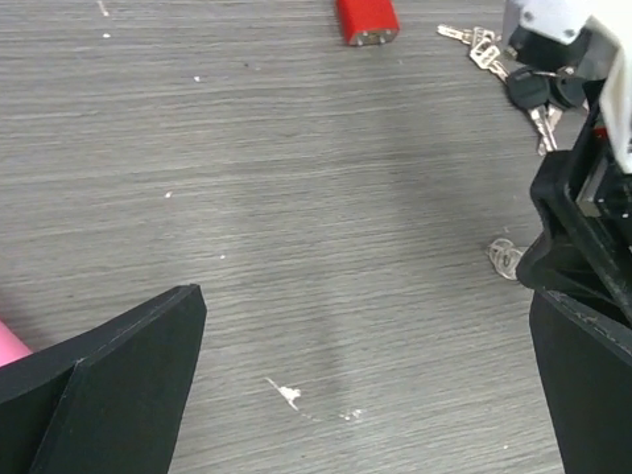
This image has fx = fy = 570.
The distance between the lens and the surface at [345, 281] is 0.330 m.
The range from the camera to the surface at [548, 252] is 0.257 m.
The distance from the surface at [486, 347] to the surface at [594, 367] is 0.241 m.
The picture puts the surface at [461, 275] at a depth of 0.342 m.
